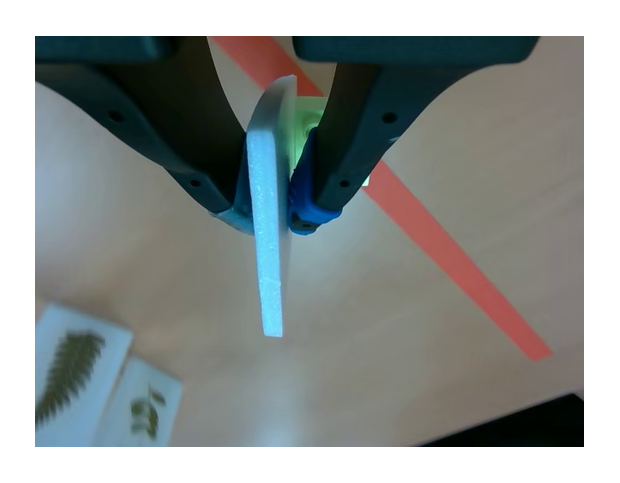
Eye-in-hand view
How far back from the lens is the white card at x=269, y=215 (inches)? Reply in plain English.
3.3 inches or so.
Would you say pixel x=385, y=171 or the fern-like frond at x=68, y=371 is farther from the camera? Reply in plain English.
Probably the fern-like frond at x=68, y=371.
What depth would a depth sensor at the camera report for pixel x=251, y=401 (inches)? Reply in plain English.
13.8 inches, roughly.
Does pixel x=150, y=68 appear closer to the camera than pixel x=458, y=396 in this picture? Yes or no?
Yes
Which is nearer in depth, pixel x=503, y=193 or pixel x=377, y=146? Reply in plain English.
Pixel x=377, y=146 is nearer the lens.
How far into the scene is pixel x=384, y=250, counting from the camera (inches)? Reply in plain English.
I'd say 9.0 inches.
